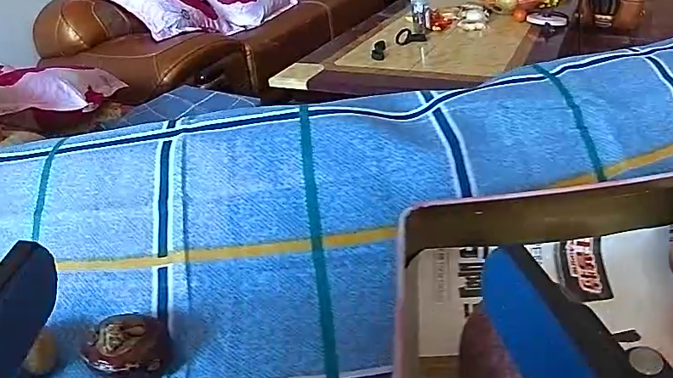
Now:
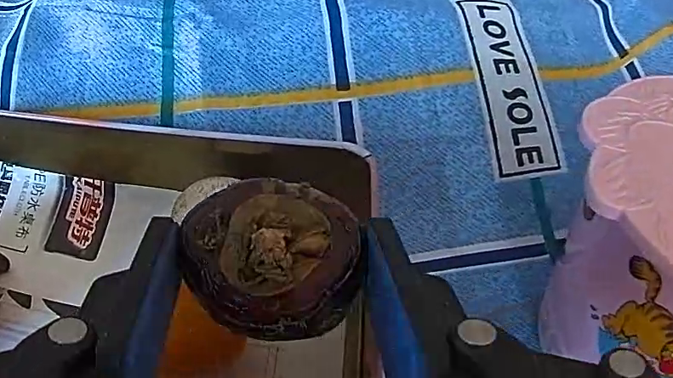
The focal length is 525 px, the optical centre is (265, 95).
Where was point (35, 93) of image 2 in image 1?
[492, 183]
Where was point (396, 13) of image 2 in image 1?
out of view
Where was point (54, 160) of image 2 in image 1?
[556, 229]
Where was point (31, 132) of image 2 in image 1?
[548, 207]
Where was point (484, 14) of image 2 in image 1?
out of view
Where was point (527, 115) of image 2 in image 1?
out of view
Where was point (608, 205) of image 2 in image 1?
out of view
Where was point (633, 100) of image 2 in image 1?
out of view
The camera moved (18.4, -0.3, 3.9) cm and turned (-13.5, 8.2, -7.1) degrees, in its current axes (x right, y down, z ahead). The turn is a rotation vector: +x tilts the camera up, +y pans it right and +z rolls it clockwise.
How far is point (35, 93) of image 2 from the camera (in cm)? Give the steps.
Same point in image 1: (492, 183)
Lens distortion: too large to triangulate
Depth by eye ≈ 22.7 cm
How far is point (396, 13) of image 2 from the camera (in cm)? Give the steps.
Same point in image 1: out of view, so can't triangulate
Depth by eye ≈ 23.8 cm
